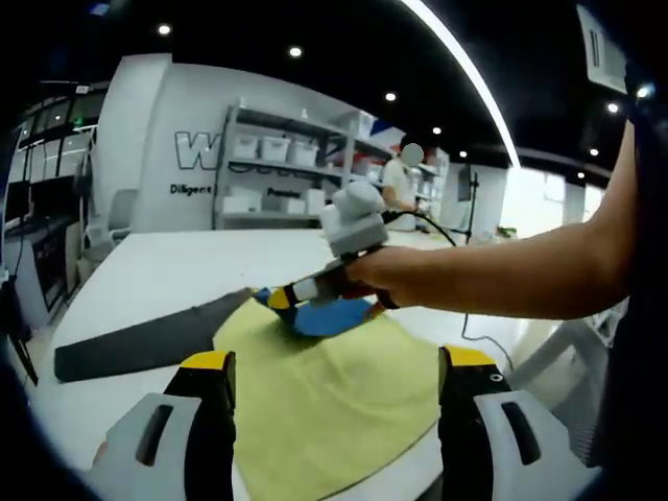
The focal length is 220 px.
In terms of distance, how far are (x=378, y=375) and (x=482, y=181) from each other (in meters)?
6.032

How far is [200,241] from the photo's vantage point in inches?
30.89

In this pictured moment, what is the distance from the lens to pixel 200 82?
1.709 m

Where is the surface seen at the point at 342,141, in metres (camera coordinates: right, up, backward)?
(0.060, 1.563, -2.954)

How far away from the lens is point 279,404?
20.4 cm

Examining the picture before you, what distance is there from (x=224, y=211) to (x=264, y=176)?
94.7 centimetres

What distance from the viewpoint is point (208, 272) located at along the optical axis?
0.520 metres

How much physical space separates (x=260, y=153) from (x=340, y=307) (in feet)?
7.061

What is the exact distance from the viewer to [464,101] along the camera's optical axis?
2.730 meters

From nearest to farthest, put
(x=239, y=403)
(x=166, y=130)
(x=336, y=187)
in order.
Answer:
(x=239, y=403)
(x=166, y=130)
(x=336, y=187)

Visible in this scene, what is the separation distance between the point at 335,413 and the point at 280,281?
15.56 inches

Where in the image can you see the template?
(146,339)

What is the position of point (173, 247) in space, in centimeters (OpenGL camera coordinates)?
(-60.6, 0.5, -65.2)

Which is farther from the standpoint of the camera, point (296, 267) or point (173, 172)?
point (173, 172)

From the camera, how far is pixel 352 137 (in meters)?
2.580

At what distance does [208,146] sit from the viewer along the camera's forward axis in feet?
6.855

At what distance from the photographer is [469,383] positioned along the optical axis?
0.217 feet

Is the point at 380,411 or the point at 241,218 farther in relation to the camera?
the point at 241,218
